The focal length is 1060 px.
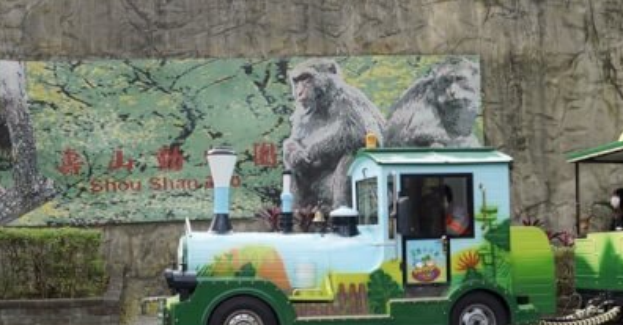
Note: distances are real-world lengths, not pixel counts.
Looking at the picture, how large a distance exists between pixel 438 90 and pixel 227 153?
733cm

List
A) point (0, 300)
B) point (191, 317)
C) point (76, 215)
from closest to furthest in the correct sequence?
point (191, 317) < point (0, 300) < point (76, 215)

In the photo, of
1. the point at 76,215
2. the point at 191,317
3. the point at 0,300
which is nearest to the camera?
the point at 191,317

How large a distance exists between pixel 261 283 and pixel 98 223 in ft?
23.1

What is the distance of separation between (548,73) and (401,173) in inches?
335

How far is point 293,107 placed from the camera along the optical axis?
59.1 feet

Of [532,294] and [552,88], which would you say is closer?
[532,294]

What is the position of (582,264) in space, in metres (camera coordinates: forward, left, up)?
(13.64, -3.50, -1.32)

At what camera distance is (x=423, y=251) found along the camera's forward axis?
11.4m

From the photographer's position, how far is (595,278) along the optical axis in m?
13.3

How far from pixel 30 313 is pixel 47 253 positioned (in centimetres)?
86

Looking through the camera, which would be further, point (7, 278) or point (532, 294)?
point (7, 278)

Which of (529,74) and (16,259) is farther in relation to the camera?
(529,74)

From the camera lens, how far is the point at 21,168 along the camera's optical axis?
57.4 feet

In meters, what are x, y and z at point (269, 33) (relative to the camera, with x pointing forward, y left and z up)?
(18.49, 0.72, 2.25)

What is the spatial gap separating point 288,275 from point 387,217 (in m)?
1.23

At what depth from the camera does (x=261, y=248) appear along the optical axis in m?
11.3

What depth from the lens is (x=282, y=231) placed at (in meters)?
11.7

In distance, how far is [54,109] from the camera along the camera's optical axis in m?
17.7

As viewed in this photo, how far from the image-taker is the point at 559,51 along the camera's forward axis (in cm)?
1918

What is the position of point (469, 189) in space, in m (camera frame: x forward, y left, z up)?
(11.59, -1.73, -0.29)

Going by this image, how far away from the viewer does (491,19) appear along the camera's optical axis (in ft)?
62.5

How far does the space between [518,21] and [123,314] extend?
8.85 m
